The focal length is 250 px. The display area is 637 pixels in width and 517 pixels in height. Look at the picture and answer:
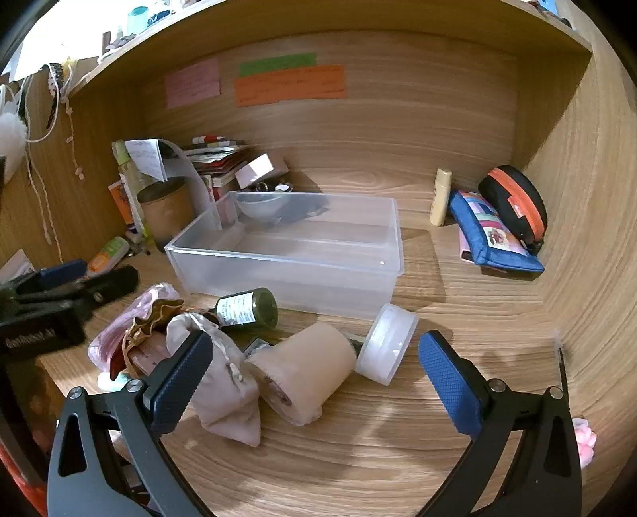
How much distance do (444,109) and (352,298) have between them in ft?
1.181

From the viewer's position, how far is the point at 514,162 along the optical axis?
311 mm

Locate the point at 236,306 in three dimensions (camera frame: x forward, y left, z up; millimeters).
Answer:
(218, 74, -40)

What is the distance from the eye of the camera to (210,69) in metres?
0.335

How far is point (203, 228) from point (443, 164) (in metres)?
0.413

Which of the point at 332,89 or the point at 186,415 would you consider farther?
the point at 332,89

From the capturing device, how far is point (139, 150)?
28.7cm

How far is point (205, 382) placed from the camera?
0.139m

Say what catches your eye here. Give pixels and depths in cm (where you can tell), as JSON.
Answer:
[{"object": "round white jar", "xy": [388, 344], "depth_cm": 16.3}, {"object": "clear plastic container", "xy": [295, 259]}, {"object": "black-orange case", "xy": [516, 207], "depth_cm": 24.4}, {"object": "beige roll", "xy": [307, 370], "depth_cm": 15.4}, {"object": "dark green bottle", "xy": [249, 308], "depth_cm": 21.2}, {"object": "white drawstring pouch", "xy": [223, 382], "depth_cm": 14.1}]

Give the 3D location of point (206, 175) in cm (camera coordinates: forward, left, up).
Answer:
(36.8, 18.6, 15.1)

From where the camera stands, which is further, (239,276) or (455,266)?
(455,266)

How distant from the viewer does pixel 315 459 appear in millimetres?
143

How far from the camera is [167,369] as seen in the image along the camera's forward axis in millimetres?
71

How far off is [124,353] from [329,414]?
16.9 centimetres

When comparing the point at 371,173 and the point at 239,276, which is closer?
the point at 239,276

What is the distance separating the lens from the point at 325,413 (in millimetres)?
175

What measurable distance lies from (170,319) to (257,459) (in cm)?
13.5

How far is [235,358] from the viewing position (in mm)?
155
